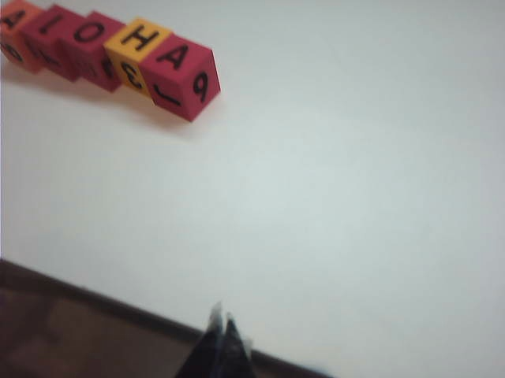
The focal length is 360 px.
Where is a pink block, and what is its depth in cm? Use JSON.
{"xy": [179, 74], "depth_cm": 32.2}
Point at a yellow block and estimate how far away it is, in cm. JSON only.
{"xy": [132, 43], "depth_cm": 34.8}
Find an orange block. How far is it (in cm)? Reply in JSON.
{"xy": [18, 12], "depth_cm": 38.9}
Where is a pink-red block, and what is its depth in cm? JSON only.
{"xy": [43, 33], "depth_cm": 36.6}
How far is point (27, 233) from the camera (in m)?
0.303
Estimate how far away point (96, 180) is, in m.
0.327
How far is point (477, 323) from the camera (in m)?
0.244
